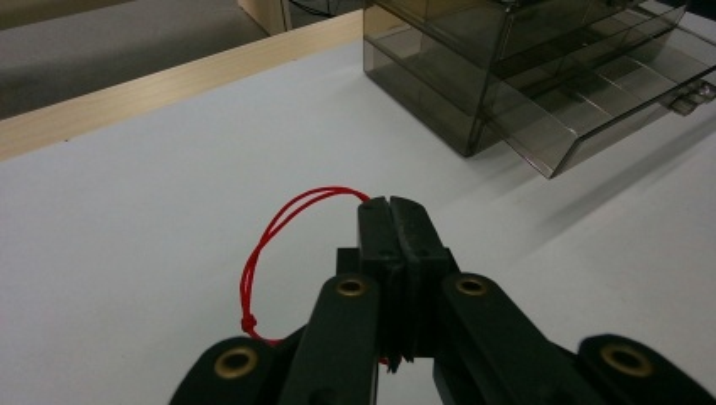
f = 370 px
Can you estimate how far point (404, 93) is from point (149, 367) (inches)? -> Looks like 9.7 in.
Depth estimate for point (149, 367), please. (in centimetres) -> The camera is 18.0 cm from point (149, 367).
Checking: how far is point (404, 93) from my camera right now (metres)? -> It's about 0.291 m away.
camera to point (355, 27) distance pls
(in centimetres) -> Point (355, 27) sits about 43.4 cm away.
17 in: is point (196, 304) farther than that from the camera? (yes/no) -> no
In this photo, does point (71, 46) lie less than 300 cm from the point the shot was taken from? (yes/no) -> yes
